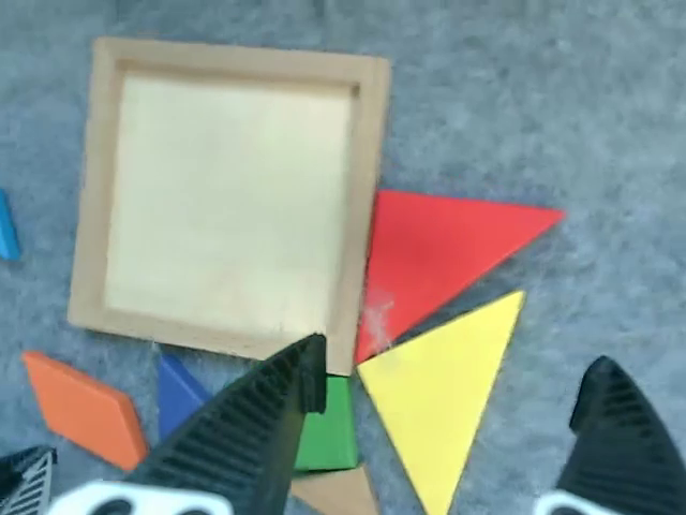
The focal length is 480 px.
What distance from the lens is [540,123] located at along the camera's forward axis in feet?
0.592

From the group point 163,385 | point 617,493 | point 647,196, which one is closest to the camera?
point 617,493

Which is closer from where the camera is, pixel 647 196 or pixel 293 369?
pixel 293 369

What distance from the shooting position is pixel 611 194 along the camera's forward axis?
6.96 inches

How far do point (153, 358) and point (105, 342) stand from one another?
0.023m

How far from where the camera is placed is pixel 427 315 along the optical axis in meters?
0.184

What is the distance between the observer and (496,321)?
0.176 m

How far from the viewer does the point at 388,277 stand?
182 millimetres

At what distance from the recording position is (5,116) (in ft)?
0.709

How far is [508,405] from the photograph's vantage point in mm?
183

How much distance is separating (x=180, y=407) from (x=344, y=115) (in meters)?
0.133

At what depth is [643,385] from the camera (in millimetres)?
176

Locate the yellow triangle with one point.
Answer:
[440, 398]

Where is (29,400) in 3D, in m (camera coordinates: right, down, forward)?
(-0.145, 0.064, 0.216)

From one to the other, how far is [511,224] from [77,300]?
176 millimetres

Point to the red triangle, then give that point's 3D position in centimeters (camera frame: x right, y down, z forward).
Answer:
(440,252), at (3.1, -0.2, 17.9)

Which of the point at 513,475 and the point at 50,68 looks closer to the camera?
the point at 513,475

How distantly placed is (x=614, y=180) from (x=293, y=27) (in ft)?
0.449

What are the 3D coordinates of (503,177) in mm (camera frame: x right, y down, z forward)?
(56, -30, 183)
